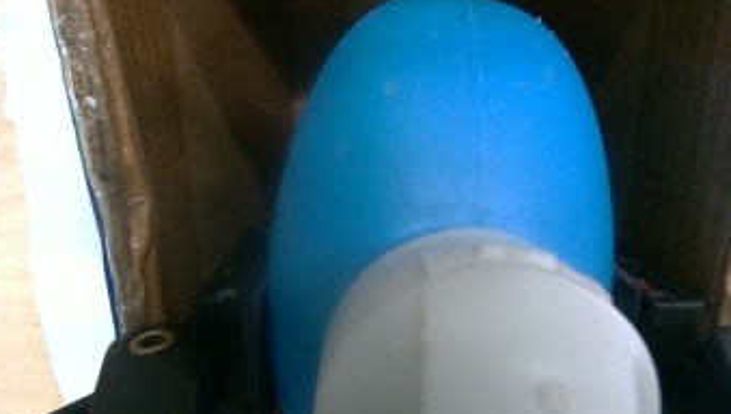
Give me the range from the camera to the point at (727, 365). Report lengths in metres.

That's 0.061 m.

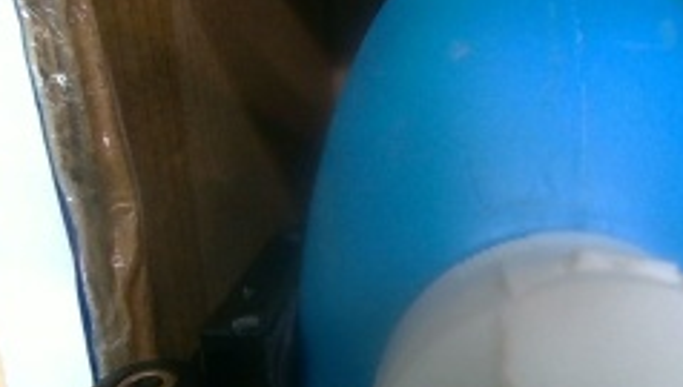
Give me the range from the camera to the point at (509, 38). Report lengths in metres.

That's 0.068 m.

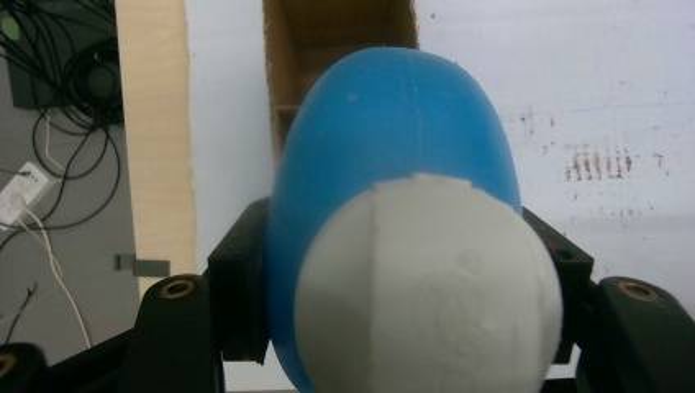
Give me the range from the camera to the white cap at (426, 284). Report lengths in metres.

That's 0.054 m.

